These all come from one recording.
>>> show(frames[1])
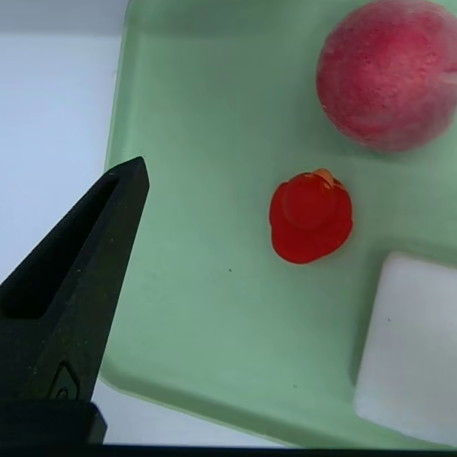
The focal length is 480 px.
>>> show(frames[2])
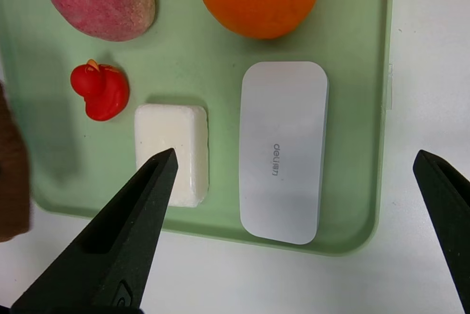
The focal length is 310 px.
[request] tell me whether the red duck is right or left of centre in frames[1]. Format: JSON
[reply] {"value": "right"}
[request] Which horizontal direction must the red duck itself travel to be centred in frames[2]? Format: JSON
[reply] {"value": "right"}
